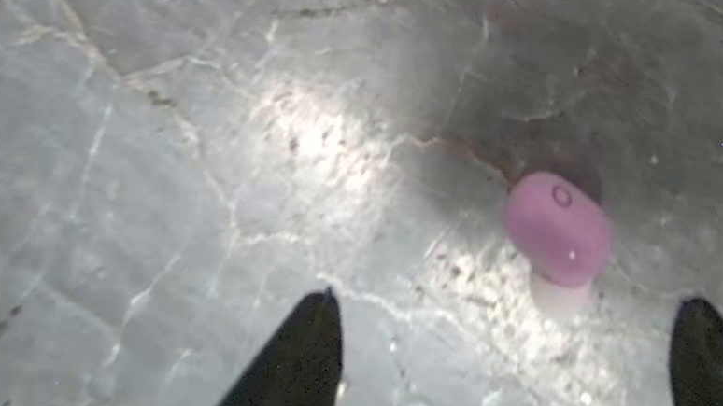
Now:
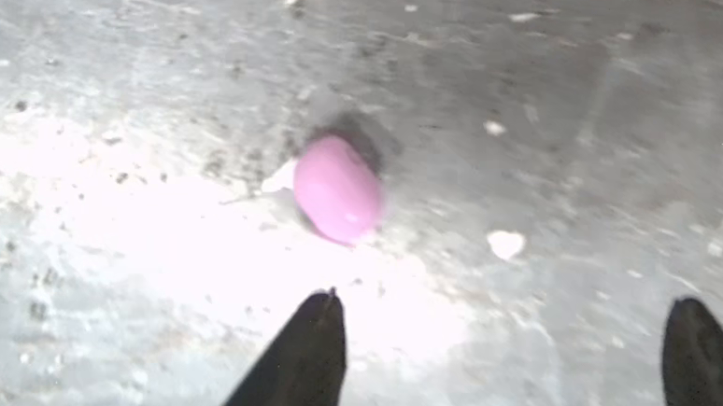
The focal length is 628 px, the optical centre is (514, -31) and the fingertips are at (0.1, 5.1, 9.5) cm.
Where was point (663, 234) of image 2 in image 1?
out of view
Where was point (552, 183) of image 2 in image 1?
out of view
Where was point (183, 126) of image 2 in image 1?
out of view
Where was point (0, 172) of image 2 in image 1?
[697, 259]
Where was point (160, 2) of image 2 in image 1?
out of view
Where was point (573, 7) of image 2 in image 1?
out of view
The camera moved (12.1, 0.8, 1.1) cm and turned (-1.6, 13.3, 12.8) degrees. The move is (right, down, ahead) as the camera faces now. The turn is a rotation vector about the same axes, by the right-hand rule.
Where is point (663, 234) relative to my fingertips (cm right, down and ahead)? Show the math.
Same point in image 1: out of view, so can't triangulate
Depth by eye ≈ 16.3 cm
Right of the camera ≈ 3.9 cm
Down from the camera ≈ 6.4 cm
From the fingertips = (right, down, depth) − fingertips = (3.9, 6.4, 16.3) − (0.1, 5.1, 9.5) = (3.8, 1.3, 6.8) cm
Would the fingertips close on that exact spot? no
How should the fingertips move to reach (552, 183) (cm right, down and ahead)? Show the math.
Same point in image 1: out of view, so can't triangulate
Depth by eye ≈ 15.4 cm
Right of the camera ≈ 0.9 cm
Down from the camera ≈ 4.9 cm
From the fingertips = (right, down, depth) − fingertips = (0.9, 4.9, 15.4) − (0.1, 5.1, 9.5) = (0.8, -0.2, 5.9) cm
Would the fingertips close on that exact spot? no
